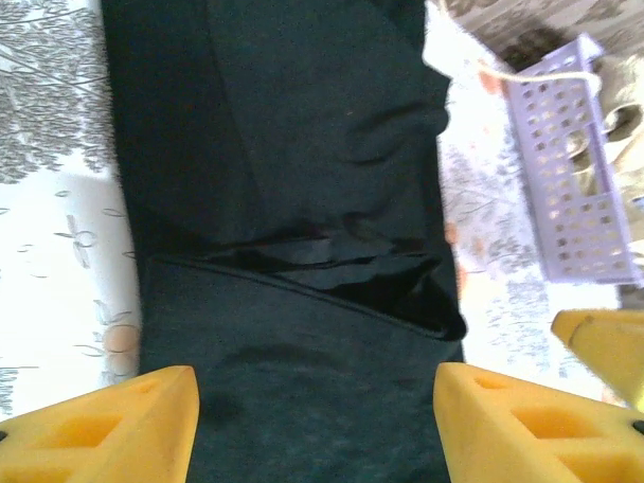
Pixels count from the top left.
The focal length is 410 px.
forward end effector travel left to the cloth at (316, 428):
7cm.
